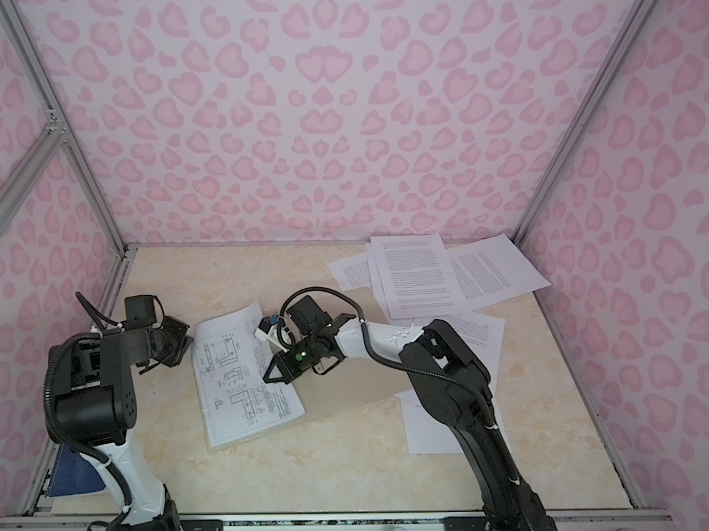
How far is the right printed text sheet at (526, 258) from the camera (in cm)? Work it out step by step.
Edge pixels: (502, 233), (551, 284)
Physical span ≈ 20.4 cm
Span in the image = √((551 − 502)² + (284 − 233)²) = 71 px
Focal length ≈ 420 px
Distance = focal length × physical span ÷ span in the image = 420 × 20.4 ÷ 71 = 120.7 cm
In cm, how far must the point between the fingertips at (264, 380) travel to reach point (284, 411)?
8.3
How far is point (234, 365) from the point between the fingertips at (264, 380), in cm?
8.3
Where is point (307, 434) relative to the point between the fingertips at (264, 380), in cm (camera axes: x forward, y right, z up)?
-6.7, 9.6, -9.8
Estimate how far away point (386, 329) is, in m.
0.69
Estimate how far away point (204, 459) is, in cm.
84.6
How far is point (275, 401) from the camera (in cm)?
92.4
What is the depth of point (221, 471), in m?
0.83
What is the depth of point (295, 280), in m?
1.15
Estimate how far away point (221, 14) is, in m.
0.82
